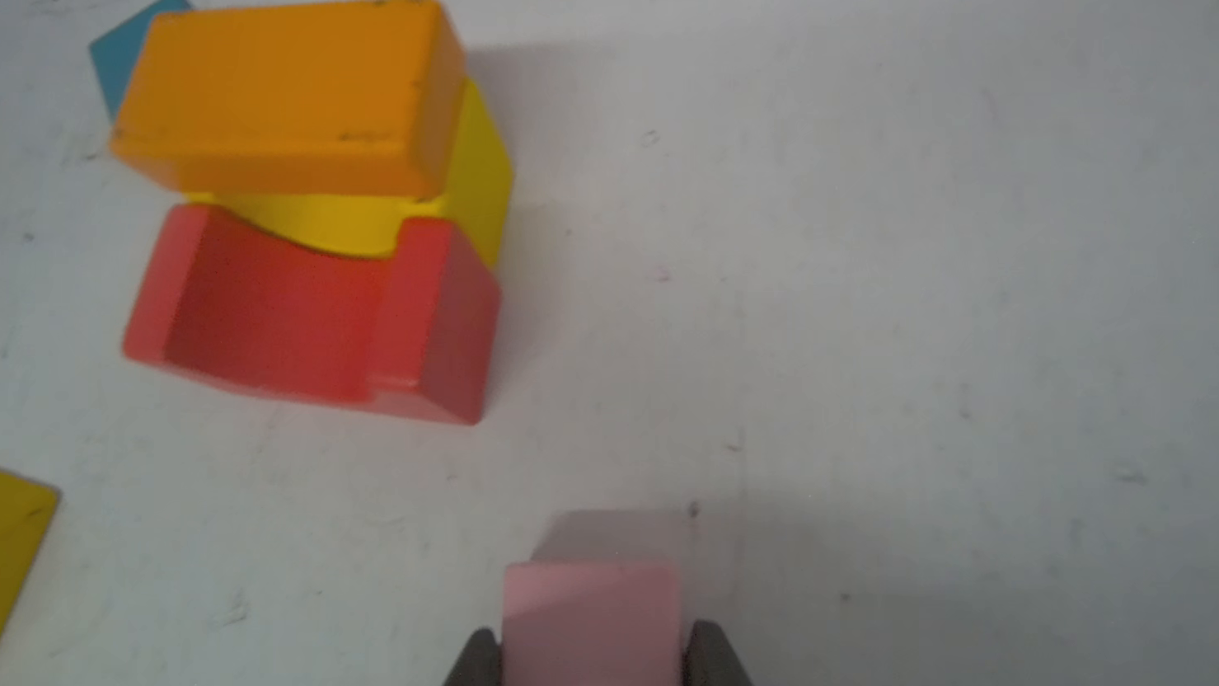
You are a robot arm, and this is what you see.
Query: How long is the orange slab seen at <306, 98> from one end to the other in millimeters? Return JSON.
Result: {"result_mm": 61}
Query: What distance separates the red arch block from the camera in millimeters? Return JSON.
Result: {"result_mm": 110}
